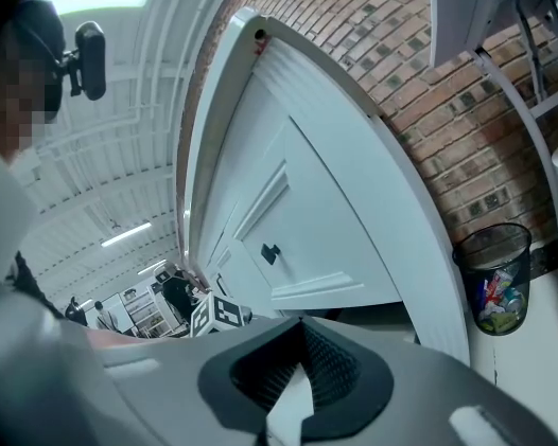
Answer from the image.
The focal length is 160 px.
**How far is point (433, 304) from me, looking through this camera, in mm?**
Its depth is about 93 millimetres.

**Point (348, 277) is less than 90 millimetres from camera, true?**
no

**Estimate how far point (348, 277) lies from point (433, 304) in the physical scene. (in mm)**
It's about 91 millimetres.

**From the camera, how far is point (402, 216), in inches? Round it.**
Somewhere near 4 inches.

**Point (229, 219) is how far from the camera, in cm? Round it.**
About 33 centimetres from the camera.

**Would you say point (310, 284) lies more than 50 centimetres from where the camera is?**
no

